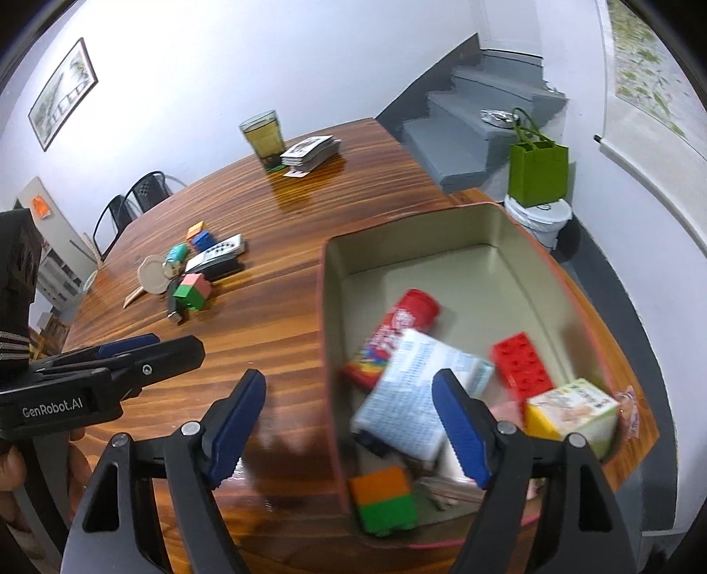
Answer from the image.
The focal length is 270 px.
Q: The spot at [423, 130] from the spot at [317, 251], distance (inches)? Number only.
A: 61.8
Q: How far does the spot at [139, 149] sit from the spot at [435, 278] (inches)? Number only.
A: 99.1
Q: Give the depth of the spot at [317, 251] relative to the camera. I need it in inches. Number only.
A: 12.9
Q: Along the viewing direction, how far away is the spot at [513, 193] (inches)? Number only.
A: 35.9
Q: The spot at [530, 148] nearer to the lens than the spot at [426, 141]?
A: Yep.
